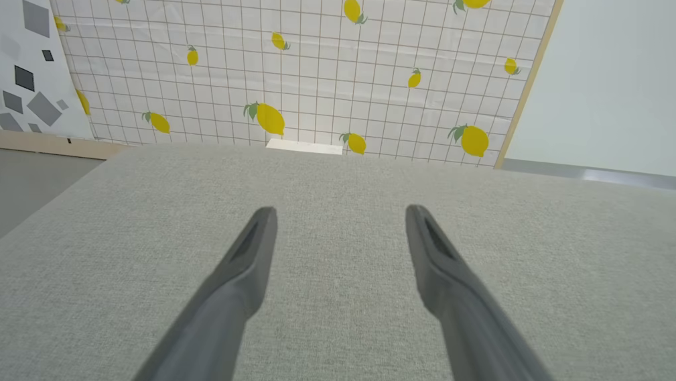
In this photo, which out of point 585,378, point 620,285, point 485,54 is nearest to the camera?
point 585,378

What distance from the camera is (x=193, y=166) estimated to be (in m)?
0.403

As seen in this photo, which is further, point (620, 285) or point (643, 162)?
point (643, 162)

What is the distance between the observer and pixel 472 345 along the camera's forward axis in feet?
0.226

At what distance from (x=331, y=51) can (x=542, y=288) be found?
750 millimetres

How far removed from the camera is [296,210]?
331 mm

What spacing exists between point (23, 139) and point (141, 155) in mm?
1045

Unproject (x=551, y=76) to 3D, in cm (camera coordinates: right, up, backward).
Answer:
(66.0, 35.2, -101.6)

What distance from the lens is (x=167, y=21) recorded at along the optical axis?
82.4 cm

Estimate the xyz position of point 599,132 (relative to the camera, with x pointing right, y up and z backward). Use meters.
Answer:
(0.879, 0.196, -1.103)

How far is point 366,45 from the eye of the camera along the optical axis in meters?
0.834

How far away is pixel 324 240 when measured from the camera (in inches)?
11.60

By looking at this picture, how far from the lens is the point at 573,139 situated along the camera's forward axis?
3.678ft

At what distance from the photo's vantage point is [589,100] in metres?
1.047

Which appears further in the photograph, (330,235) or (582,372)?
(330,235)

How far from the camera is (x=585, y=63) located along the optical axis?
3.241ft

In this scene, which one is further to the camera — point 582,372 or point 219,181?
point 219,181

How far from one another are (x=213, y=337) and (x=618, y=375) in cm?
26.9

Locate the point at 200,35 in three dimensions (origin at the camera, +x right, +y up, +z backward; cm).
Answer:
(-35.9, 40.7, -84.0)

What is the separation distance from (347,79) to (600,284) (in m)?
0.742

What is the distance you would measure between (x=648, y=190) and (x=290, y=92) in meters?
0.777

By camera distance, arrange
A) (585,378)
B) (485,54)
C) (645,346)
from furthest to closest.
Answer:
(485,54) → (645,346) → (585,378)

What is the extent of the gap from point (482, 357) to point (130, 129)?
1.188 meters
